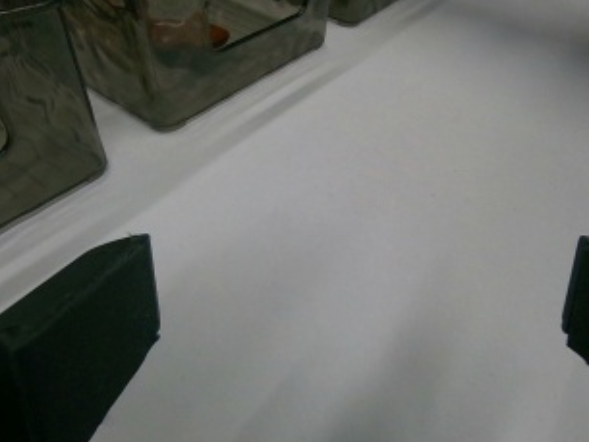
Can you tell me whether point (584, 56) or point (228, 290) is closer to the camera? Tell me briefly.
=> Looking at point (584, 56) and point (228, 290), the camera sits closer to point (228, 290).
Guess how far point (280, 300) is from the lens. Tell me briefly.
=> In camera coordinates, point (280, 300) has a depth of 16.1cm.
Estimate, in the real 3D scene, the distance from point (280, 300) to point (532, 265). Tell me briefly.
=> A straight line from point (280, 300) to point (532, 265) would be 11.3cm long.
